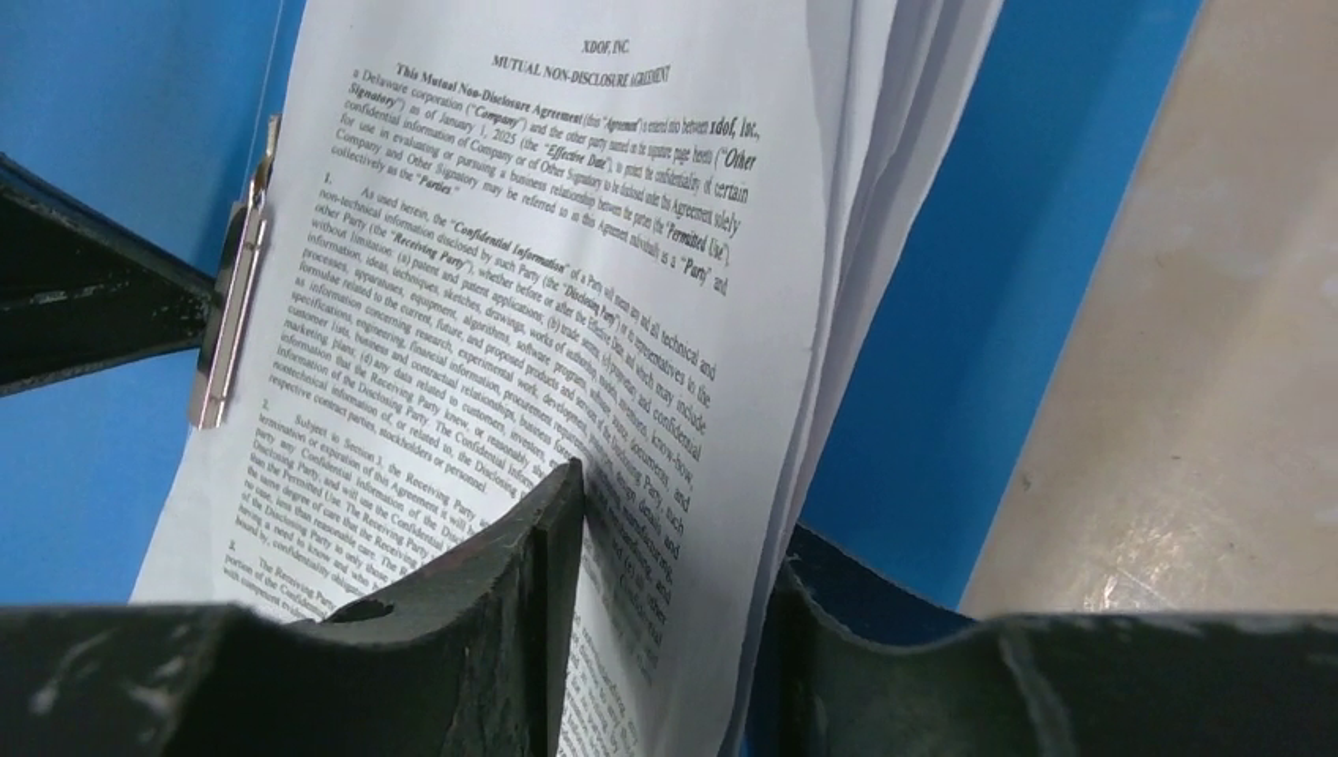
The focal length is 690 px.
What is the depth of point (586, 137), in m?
0.162
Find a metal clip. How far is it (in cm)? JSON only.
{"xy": [248, 224], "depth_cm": 20.3}
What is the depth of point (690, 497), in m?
0.126
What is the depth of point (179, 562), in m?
0.220
